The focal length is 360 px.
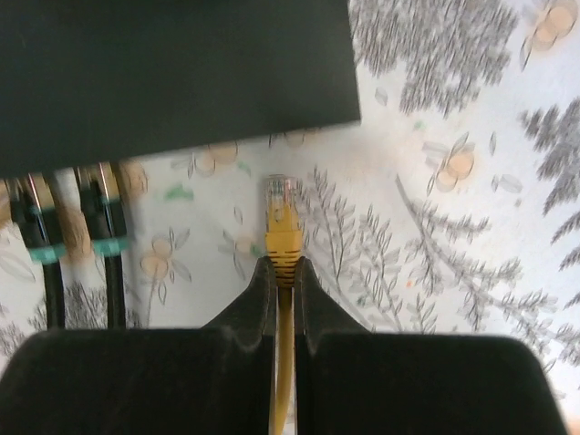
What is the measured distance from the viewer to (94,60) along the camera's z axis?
116 millimetres

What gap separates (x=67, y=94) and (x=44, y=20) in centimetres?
2.3

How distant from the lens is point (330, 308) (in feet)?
0.30

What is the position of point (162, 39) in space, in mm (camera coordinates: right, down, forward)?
(-40, -56, 113)

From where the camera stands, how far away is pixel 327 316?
86 mm

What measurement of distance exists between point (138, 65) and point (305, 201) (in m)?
0.08

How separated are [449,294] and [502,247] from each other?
1.13 inches

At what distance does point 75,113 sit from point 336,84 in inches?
3.47

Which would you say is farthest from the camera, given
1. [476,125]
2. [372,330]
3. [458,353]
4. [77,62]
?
[372,330]

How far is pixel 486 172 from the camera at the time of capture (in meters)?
0.14

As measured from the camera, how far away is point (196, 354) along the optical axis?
0.03 meters

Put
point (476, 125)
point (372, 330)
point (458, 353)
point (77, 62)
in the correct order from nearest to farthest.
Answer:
1. point (458, 353)
2. point (77, 62)
3. point (476, 125)
4. point (372, 330)

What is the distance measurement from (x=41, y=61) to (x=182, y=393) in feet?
0.43

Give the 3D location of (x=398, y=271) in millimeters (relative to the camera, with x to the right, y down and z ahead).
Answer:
(46, 23, 152)

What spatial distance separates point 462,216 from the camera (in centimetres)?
14.5

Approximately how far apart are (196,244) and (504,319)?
0.452 feet

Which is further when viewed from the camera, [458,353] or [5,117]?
[5,117]

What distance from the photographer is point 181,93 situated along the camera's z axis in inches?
4.60

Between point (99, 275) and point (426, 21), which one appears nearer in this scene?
point (426, 21)

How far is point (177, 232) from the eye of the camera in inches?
6.06

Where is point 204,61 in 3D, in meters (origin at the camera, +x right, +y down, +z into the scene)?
(-0.027, -0.050, 0.114)

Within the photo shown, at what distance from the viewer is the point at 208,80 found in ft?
0.38
